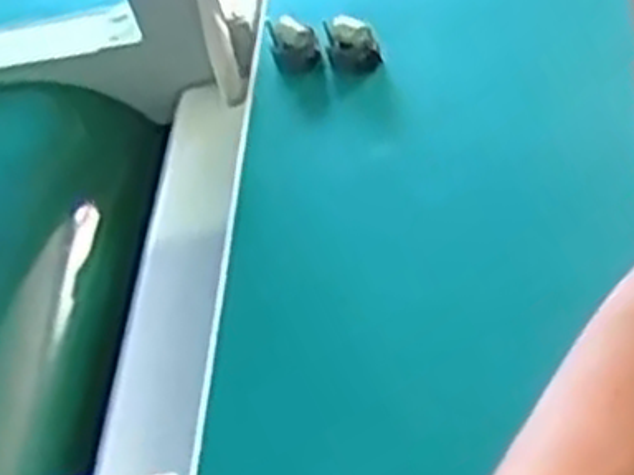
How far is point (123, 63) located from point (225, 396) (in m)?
0.265

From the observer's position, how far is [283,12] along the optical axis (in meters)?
0.675

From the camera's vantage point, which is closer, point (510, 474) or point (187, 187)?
point (510, 474)

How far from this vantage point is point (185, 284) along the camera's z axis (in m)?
0.581

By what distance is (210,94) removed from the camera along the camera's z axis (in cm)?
69.6

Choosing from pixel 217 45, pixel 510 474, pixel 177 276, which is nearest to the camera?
pixel 510 474

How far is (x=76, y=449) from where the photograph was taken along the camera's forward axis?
27.07 inches

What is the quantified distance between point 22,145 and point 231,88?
15.3cm

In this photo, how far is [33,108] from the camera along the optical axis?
720mm

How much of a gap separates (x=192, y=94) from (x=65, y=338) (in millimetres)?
154

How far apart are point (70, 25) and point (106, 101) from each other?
0.050 m

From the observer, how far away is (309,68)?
2.077ft

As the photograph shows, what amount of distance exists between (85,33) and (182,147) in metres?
0.139

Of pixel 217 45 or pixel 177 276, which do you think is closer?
pixel 177 276

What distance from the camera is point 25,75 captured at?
702 millimetres

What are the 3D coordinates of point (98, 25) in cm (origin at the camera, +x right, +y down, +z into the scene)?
(-13.1, -12.8, 73.5)

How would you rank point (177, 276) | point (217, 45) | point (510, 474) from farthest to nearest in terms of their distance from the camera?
point (217, 45)
point (177, 276)
point (510, 474)

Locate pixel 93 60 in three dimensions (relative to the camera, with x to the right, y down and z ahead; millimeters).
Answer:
(-127, -101, 699)

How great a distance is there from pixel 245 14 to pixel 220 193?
0.386 feet

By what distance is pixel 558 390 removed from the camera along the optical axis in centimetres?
38.2

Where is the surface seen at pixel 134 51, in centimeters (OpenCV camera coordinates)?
(-10.5, -10.7, 70.3)

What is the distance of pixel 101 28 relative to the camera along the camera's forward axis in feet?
2.419
